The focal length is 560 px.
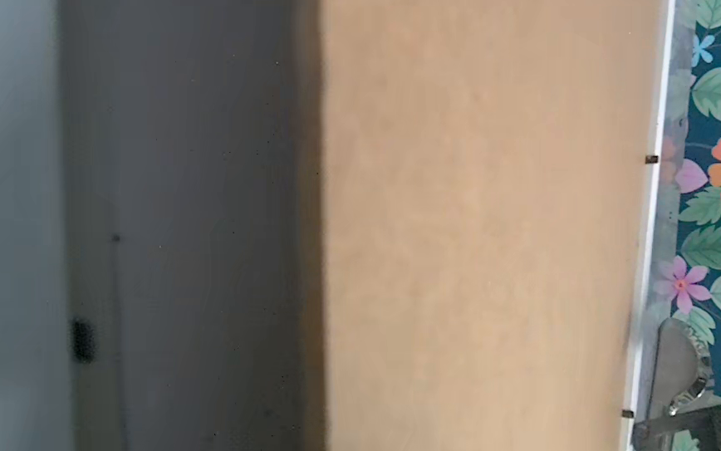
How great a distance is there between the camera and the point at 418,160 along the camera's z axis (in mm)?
58

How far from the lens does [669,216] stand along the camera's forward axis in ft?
1.692

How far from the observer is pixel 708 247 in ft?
1.913

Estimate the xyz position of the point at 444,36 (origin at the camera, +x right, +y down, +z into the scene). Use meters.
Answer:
(0.009, -0.019, 0.059)

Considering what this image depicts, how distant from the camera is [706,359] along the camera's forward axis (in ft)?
1.683

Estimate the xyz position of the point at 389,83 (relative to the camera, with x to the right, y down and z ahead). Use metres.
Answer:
(0.003, -0.012, 0.053)

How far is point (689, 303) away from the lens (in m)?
0.603

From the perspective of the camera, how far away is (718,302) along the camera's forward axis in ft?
1.914

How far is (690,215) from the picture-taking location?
590mm

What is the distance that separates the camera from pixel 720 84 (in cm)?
55.4

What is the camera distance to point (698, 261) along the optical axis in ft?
1.937

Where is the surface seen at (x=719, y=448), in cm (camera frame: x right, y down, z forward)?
(20.4, 11.8, 28.4)
